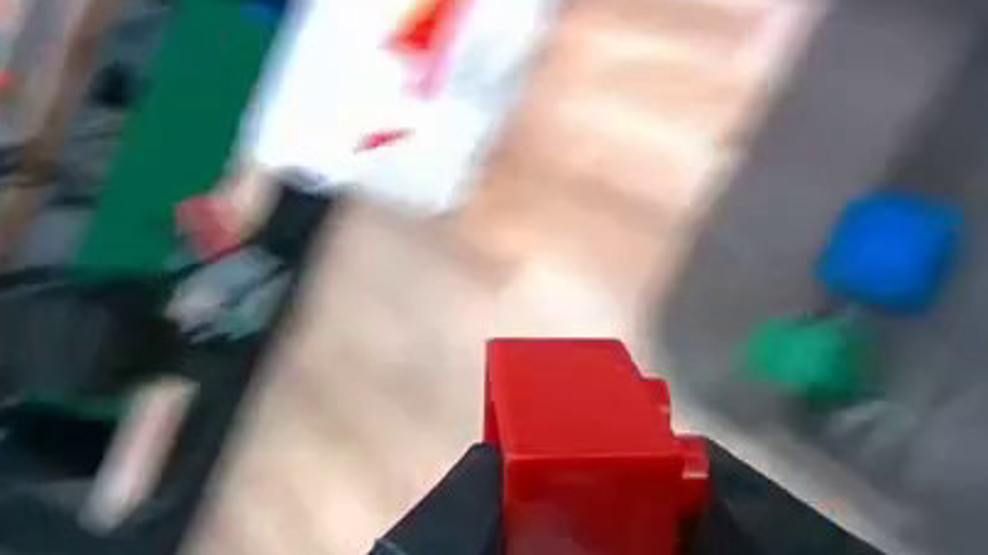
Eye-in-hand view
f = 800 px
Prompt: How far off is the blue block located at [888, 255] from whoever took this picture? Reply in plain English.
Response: I'd say 274 mm.

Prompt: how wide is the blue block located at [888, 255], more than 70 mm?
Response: Nope.

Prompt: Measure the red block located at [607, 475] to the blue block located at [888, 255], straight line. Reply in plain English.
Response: approx 223 mm

